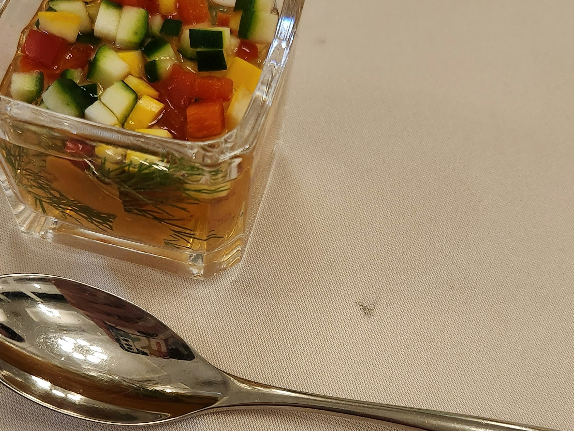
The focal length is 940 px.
distance from camera to the glass rim at pixel (x=118, y=135) (centimeters)? Return JSON.
Answer: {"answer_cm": 15.7}
